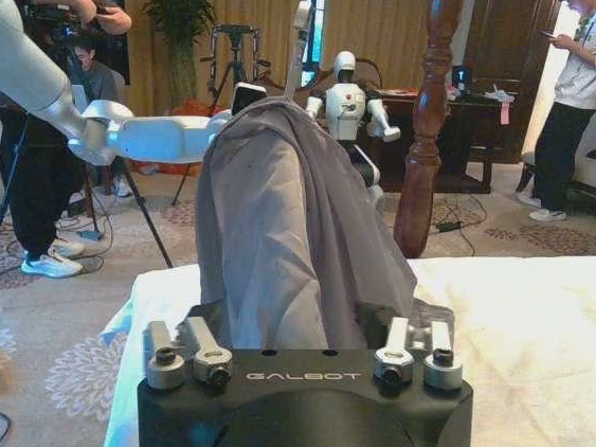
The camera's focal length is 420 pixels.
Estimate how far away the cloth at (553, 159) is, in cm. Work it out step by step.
Actual size ≈ 72.2 cm
Endpoints: (541, 200), (571, 107)
Size in the image = √((571 - 541)² + (200 - 107)²) = 98 px
Distance from the camera = focal length × actual size / size in the image = 420 × 72.2 / 98 = 309.4 cm
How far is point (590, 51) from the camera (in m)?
2.779
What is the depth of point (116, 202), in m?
3.004
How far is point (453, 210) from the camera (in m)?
3.260
